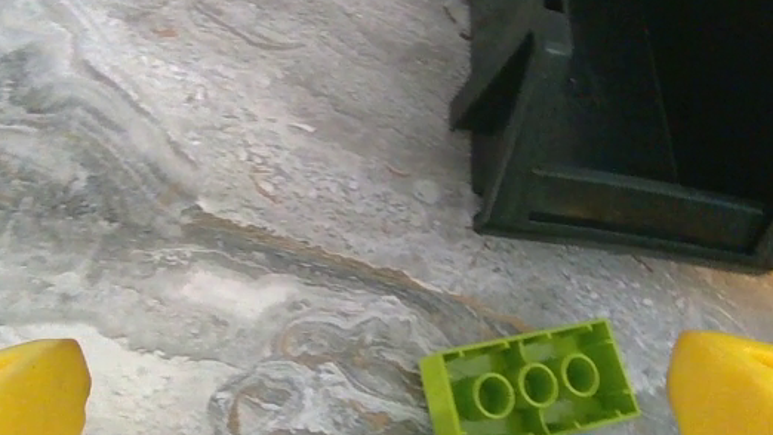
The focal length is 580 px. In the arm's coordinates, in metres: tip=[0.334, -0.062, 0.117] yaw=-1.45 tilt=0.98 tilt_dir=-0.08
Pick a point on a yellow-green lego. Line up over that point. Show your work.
Yellow-green lego: at (529, 388)
Where the gripper would land: (280, 418)
Error right in the image ~ 0.079 m
Error up in the image ~ 0.010 m
Image right, in the arm's axes = (cos(yaw), sin(yaw)) = (cos(-1.45), sin(-1.45)) = (0.121, -0.993)
Image up, in the arm's axes = (-sin(yaw), cos(yaw)) = (0.993, 0.121)
Move = error right * image right + error up * image up = 0.079 * (0.121, -0.993) + 0.010 * (0.993, 0.121) = (0.019, -0.077) m
Target = tip + move = (0.334, -0.062) + (0.019, -0.077) = (0.353, -0.139) m
Distance to move = sqrt(0.019**2 + (-0.077)**2) = 0.079 m
Lined up to begin with (within 0.02 m)? 0.079 >= 0.02, so no
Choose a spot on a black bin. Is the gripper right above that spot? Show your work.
Black bin: at (655, 46)
Where the gripper would land: (280, 418)
Error right in the image ~ 0.174 m
Error up in the image ~ 0.172 m
Image right, in the arm's axes = (cos(yaw), sin(yaw)) = (cos(-1.45), sin(-1.45)) = (0.121, -0.993)
Image up, in the arm's axes = (-sin(yaw), cos(yaw)) = (0.993, 0.121)
Move = error right * image right + error up * image up = 0.174 * (0.121, -0.993) + 0.172 * (0.993, 0.121) = (0.192, -0.152) m
Target = tip + move = (0.334, -0.062) + (0.192, -0.152) = (0.526, -0.214) m
Distance to move = sqrt(0.192**2 + (-0.152)**2) = 0.245 m
Lined up (within 0.02 m)? 0.245 >= 0.02, so no
